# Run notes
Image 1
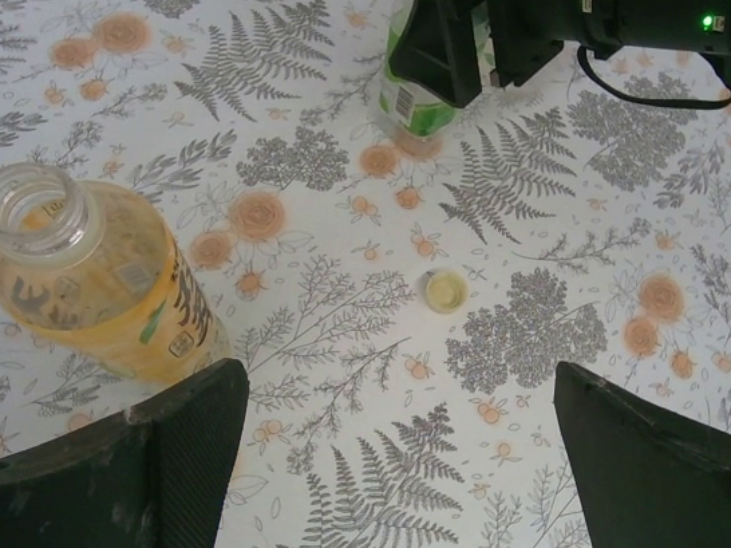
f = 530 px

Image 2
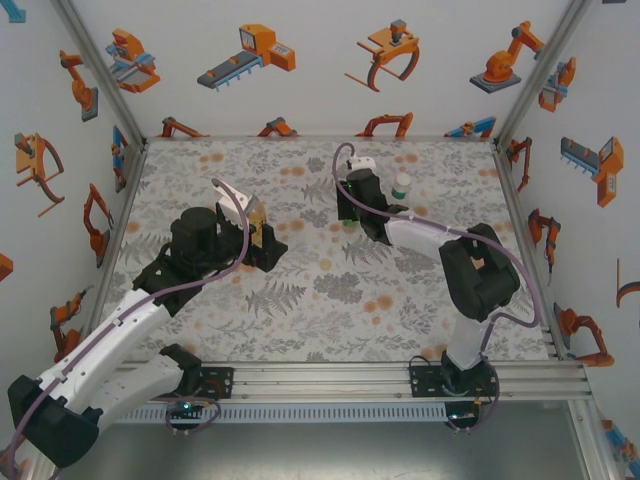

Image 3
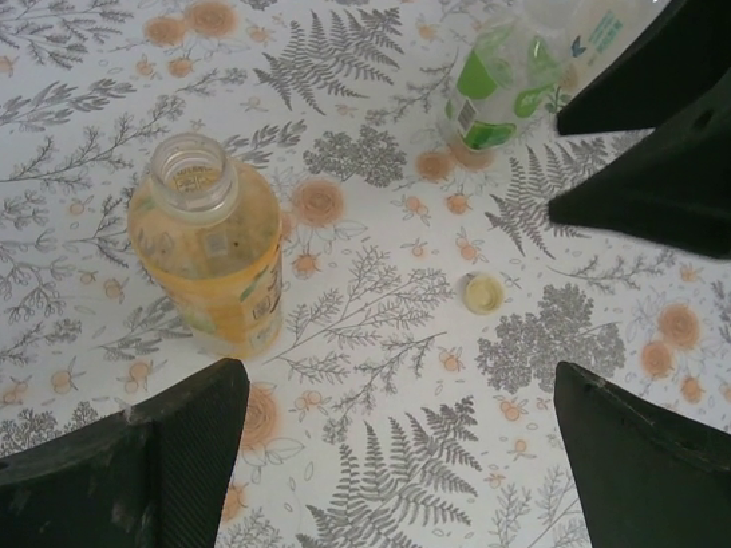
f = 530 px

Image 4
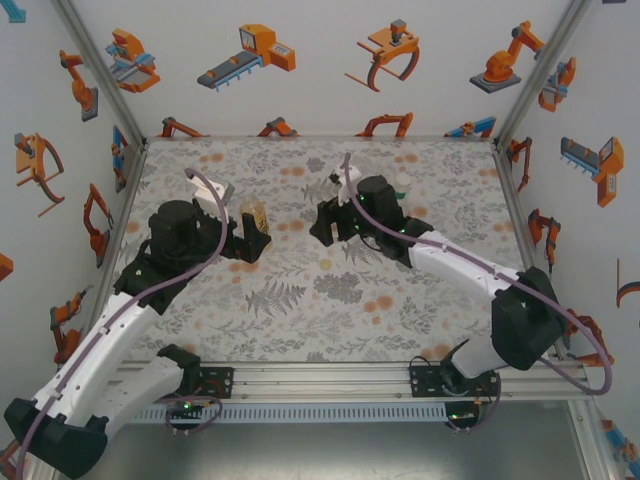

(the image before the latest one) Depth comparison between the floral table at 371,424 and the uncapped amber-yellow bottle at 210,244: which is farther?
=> the floral table
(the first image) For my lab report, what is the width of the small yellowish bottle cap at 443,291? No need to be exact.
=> 3 centimeters
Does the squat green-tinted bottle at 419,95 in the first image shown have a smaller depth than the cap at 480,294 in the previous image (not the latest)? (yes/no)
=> yes
